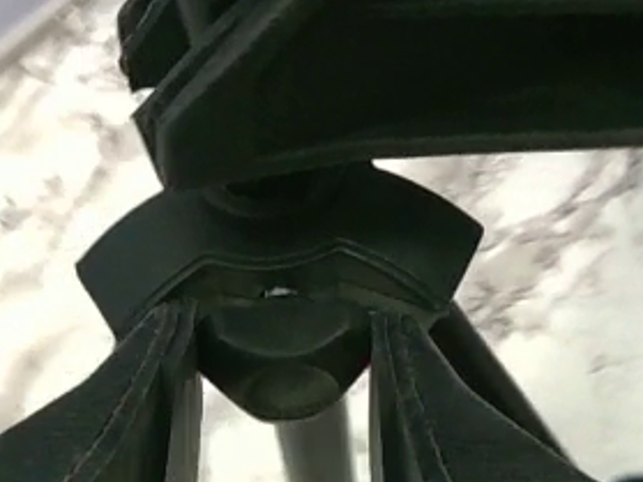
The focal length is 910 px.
Say the depth of pixel (x=335, y=328). I need it in cm. 14.1
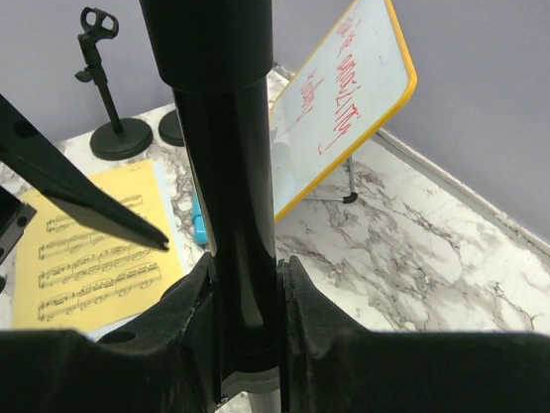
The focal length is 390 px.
Say the depth of pixel (x=135, y=208). I need it in cm. 59.1
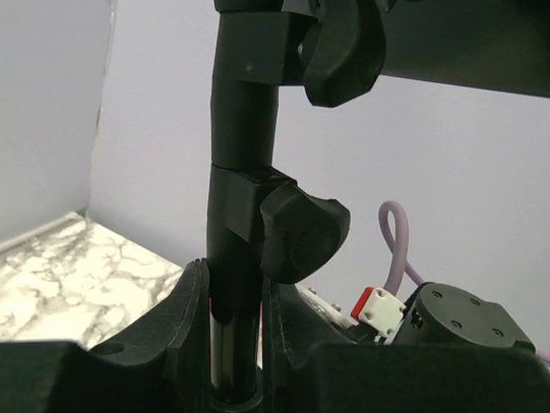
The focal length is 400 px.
Say the depth of pixel (x=127, y=264). I need it in cm. 69.8
